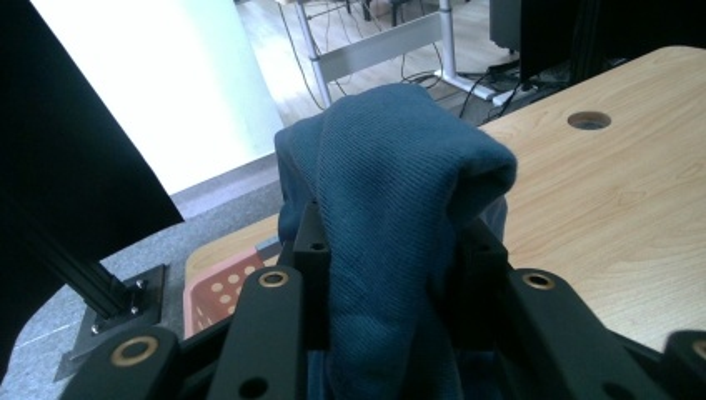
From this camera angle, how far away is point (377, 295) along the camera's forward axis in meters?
0.068

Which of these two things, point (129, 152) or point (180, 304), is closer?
point (129, 152)

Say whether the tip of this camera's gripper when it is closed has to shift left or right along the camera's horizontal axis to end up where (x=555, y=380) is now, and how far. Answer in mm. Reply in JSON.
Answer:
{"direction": "right", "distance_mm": 18}

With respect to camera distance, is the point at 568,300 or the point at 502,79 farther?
the point at 502,79

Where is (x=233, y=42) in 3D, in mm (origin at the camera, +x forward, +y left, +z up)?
(1536, 509, 674)

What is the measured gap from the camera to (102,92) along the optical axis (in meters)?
1.456

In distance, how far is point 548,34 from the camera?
1.518 m

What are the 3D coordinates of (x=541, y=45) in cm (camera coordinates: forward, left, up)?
(155.6, -81.9, 67.0)

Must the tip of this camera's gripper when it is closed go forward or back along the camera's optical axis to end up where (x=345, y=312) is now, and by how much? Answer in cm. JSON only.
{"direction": "back", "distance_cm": 4.2}

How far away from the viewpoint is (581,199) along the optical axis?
1.232 ft

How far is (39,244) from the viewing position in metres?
1.114

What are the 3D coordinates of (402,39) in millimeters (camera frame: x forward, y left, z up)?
(1931, -262, 863)

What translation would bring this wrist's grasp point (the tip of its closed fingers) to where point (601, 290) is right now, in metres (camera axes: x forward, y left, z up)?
(0.182, -0.196, -0.067)

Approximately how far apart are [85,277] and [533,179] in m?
1.445

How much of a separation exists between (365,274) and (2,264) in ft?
4.751

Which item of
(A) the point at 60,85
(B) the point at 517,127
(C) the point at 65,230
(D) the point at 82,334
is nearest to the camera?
(B) the point at 517,127

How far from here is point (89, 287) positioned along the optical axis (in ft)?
4.156

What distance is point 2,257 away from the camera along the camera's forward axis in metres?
1.063

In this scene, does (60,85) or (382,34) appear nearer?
(60,85)

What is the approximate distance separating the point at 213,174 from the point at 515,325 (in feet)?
6.254

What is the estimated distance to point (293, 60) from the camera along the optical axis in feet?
10.255

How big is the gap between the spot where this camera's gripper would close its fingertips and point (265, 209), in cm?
164.7

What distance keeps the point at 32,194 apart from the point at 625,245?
4.609ft

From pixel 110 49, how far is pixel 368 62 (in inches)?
46.34

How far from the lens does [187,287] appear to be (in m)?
0.297

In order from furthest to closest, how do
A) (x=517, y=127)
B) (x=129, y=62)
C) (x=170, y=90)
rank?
(x=170, y=90)
(x=129, y=62)
(x=517, y=127)

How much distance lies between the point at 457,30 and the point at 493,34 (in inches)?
32.67
